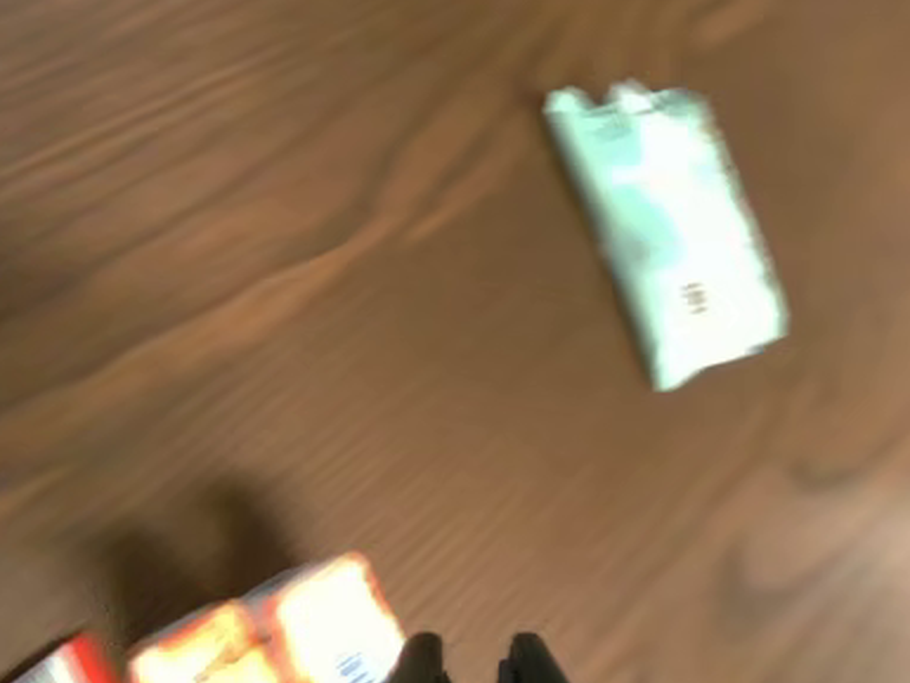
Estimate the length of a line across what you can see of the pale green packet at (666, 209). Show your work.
Actual span ≈ 13.1 cm
Edge pixels: (617, 85), (727, 359)
Span in the image = √((727 - 617)² + (359 - 85)²) = 295 px
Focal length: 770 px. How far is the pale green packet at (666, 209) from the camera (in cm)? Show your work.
Distance = focal length × actual span / span in the image = 770 × 13.1 / 295 = 34.2 cm
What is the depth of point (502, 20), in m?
0.347
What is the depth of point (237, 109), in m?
0.274
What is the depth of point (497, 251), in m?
0.312
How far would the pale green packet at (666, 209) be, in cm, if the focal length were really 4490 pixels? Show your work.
Distance = focal length × actual span / span in the image = 4490 × 13.1 / 295 = 199.4 cm
